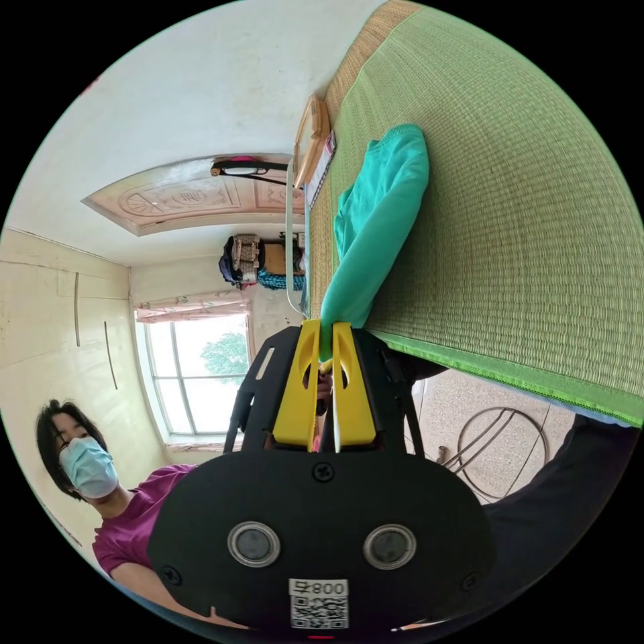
> Report the point-to-point distance between the surface at (x=445, y=439) and the surface at (x=170, y=249).
1) 608 millimeters
2) 3981 millimeters
3) 2128 millimeters
4) 1138 millimeters
2
> I want to know how far the surface at (x=209, y=298) is from the surface at (x=338, y=225).
1) 3232 millimeters
2) 8291 millimeters
3) 13280 millimeters
4) 5176 millimeters
1
> Can you see whether the surface at (x=487, y=268) or the surface at (x=445, y=439) is farther from the camera?
1) the surface at (x=487, y=268)
2) the surface at (x=445, y=439)
2
> Is it the surface at (x=435, y=335) or the surface at (x=272, y=288) that's closer to the camera?
1) the surface at (x=435, y=335)
2) the surface at (x=272, y=288)
1
